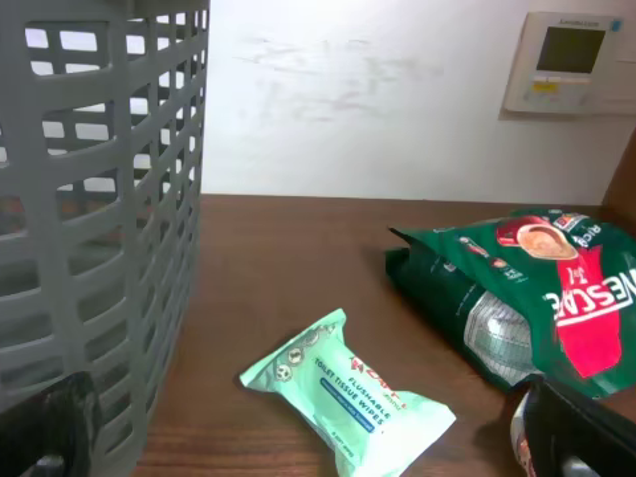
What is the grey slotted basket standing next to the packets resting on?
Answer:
The basket is on a brown wooden surface.
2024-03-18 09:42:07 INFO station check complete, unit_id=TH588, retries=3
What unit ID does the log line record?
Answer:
The log line records the unit ID TH588.
Depth to the point at (x=229, y=66), please. (Unit: centimetres) Digits only.
Answer:
53.7
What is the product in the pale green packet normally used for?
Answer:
Wiping and cleaning
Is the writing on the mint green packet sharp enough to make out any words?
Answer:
Yes, the packet is in focus enough for some of its words to be read.
